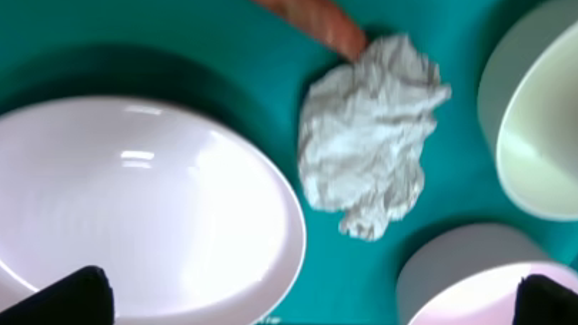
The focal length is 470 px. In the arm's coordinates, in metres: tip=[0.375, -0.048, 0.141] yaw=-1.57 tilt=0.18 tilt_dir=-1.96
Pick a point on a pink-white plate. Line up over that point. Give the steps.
Pink-white plate: pixel (109, 183)
Spot straight below the gripper: (264, 48)
Gap right in the image ≈ -0.083 m
Gap up in the image ≈ -0.069 m
Image right, in the arm's axes = (cos(yaw), sin(yaw)) = (cos(-1.57), sin(-1.57)) = (0.001, -1.000)
Image up, in the arm's axes = (-sin(yaw), cos(yaw)) = (1.000, 0.001)
Move = gap right * image right + gap up * image up = -0.083 * (0.001, -1.000) + (-0.069) * (1.000, 0.001) = (-0.069, 0.083) m
Target = tip + move = (0.375, -0.048) + (-0.069, 0.083) = (0.306, 0.035) m
Distance to move = sqrt((-0.069)^2 + 0.083^2) = 0.108 m
Lined up before the move (within 0.02 m)? 0.108 >= 0.02, so no
